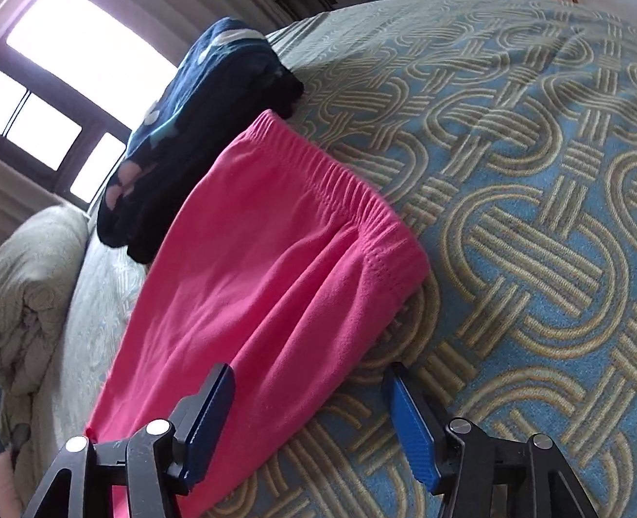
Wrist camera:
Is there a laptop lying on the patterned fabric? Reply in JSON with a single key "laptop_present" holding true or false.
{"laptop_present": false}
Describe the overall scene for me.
A bright pink garment with a gathered waistband lies on a blue and tan patterned cover, next to a dark folded cloth with a lighter pattern. Two black gripper fingers reach in from the bottom edge. Daylight comes through a window at the upper left, with a pale bunched covering below it.
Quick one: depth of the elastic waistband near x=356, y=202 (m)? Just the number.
0.129
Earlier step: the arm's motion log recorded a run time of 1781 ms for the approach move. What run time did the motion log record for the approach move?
The log recorded a run time of 1781 ms for the approach move.
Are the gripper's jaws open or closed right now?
They are open.
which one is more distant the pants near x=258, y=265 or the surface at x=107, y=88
surface at x=107, y=88
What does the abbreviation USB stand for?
Universal Serial Bus
